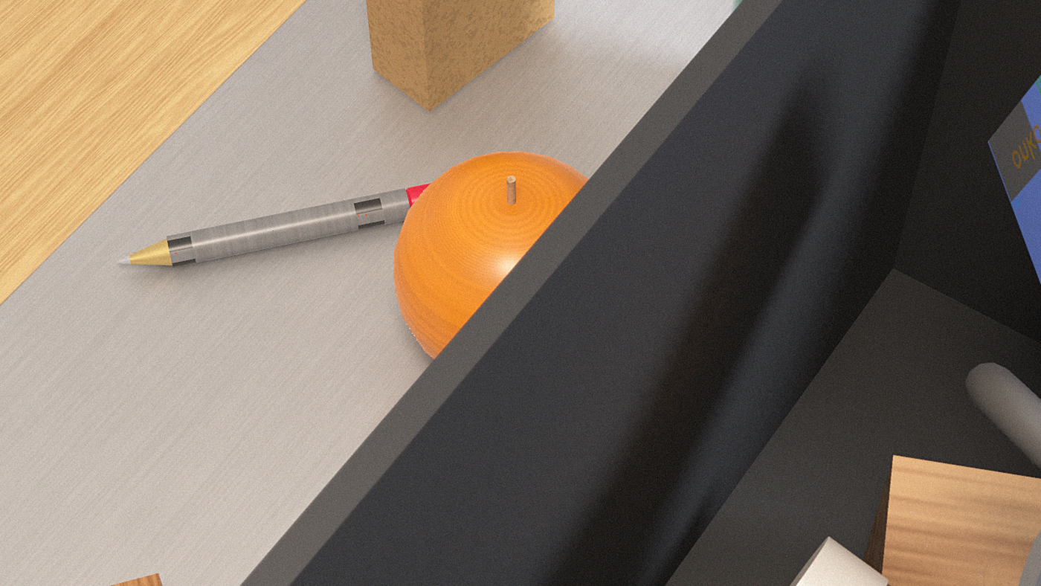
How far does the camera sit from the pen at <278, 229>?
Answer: 61.4 centimeters.
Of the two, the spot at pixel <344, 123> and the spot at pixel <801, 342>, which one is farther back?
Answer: The spot at pixel <344, 123>.
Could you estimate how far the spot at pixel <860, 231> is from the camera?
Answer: 54.5 centimeters.
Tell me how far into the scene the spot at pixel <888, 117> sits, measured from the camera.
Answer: 50.6 centimeters.
